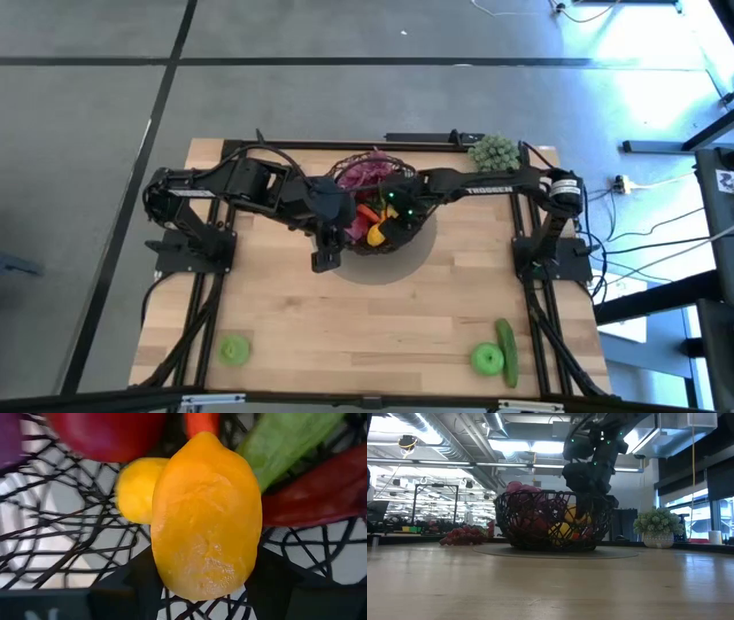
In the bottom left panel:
L/R of the lemon @ [135, 488] w.r.t. gripper = Left.
the lemon @ [135, 488] forward distance from tips along the approach axis = 2.6 cm.
jaw tip to the yellow-orange toy fruit @ [204, 522] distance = 4.4 cm.
vertical error from the gripper axis to the lemon @ [135, 488], wrist view = 2.9 cm up.
